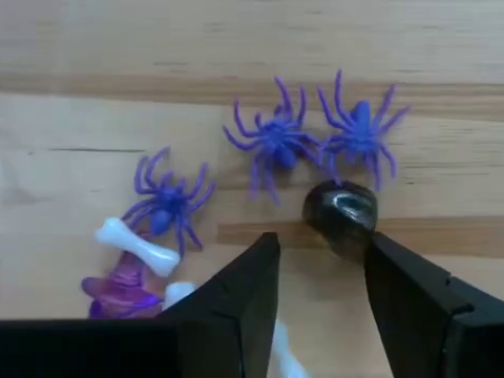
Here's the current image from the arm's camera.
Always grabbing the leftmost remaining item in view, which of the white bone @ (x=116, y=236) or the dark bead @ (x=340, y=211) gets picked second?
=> The dark bead.
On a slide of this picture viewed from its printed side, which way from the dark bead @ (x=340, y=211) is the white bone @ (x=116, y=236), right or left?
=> Left.
